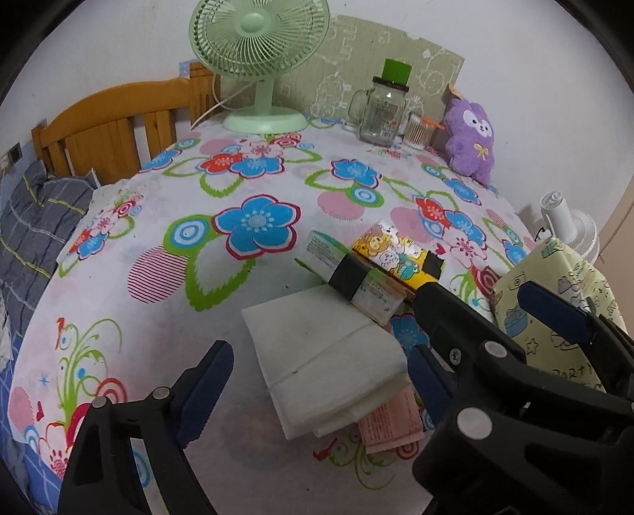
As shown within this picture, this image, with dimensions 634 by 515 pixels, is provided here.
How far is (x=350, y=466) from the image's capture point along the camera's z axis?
0.366ft

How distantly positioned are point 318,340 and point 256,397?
0.054m

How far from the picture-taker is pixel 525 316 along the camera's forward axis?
0.501 ft

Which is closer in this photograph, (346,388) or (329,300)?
(346,388)

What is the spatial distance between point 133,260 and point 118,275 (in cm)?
2.0

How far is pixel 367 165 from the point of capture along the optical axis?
1.152ft

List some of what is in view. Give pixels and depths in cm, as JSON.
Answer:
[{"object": "yellow cartoon tissue pack", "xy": [396, 254], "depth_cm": 19.1}, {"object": "white folded soft pack", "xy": [325, 357], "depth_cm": 11.9}, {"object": "green-and-white tissue pack", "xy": [353, 277], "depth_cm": 14.3}, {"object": "pink packet", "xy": [390, 430], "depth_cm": 12.1}]

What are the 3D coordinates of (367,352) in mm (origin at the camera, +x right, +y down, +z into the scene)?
(24, 39, 119)

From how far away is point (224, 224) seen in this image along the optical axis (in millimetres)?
217

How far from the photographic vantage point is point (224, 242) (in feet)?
0.665

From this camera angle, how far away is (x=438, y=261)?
197 millimetres

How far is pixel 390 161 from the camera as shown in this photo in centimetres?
38.3

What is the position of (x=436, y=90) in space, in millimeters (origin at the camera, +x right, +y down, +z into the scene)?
(286, -456, 413)

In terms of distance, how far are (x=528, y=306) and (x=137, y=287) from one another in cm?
28.2

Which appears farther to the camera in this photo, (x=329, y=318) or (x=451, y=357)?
(x=329, y=318)

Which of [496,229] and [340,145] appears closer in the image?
[496,229]

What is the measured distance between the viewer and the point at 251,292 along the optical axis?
17.6cm

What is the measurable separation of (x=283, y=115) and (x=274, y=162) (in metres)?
0.189
